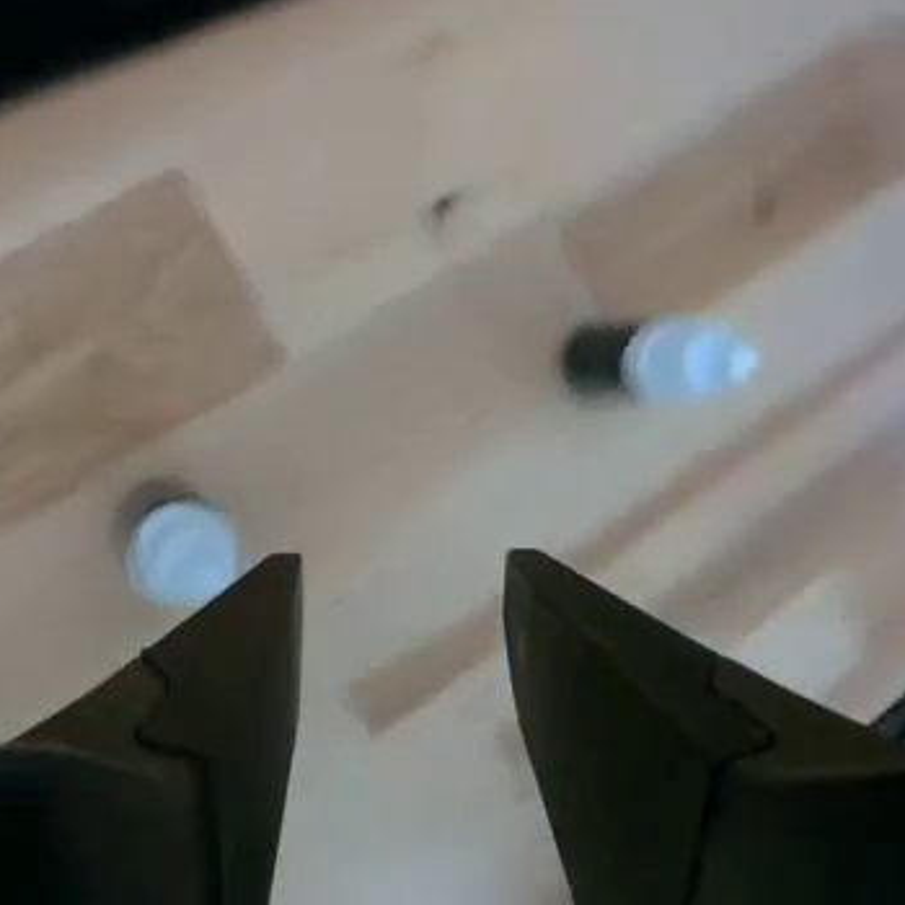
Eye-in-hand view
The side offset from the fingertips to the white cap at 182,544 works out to 3.6 centimetres to the left.
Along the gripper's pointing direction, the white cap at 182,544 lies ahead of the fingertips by 3.1 centimetres.
